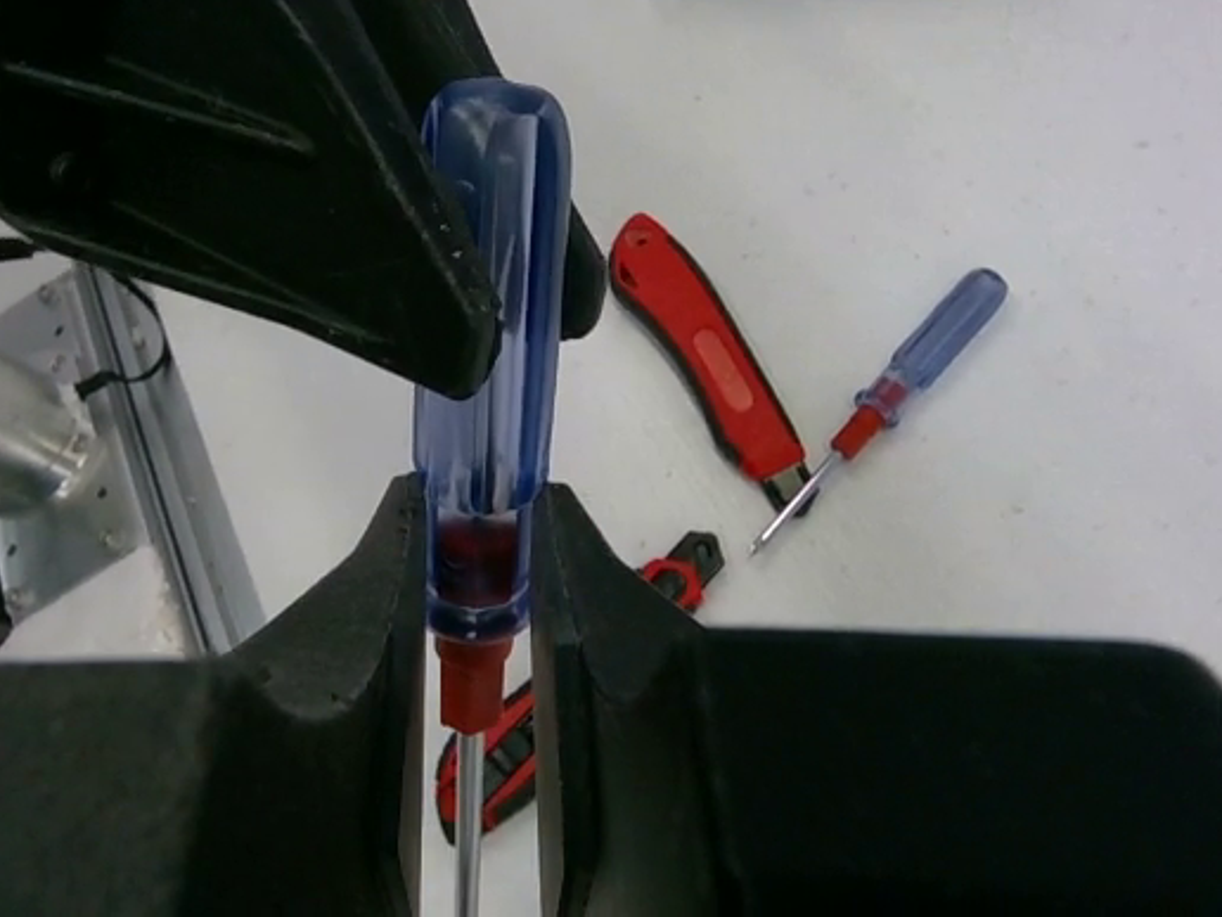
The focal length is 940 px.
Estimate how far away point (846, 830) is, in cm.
3.0
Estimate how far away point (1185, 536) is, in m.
0.343
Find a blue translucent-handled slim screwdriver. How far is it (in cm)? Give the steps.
Location: (976, 299)
Edges: (751, 549), (998, 274)
Apparent size = √((998 - 751)² + (549 - 274)²) = 370 px
Physical size ≈ 15.6 cm
Distance from the camera = focal length × physical size / apparent size = 940 × 15.6 / 370 = 39.6 cm
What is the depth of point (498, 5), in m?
0.570
